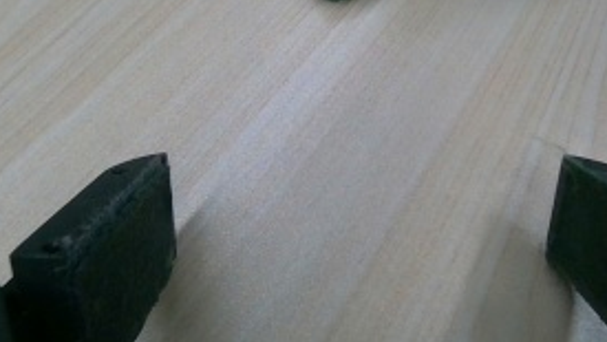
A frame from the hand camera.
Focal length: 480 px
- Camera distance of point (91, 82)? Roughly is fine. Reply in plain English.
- Looks like 0.13 metres.
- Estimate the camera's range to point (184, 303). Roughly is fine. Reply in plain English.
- About 0.10 metres from the camera.
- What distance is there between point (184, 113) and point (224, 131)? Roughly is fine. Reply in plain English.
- approx 0.01 metres
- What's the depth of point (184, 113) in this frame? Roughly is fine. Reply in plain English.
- Around 0.12 metres.
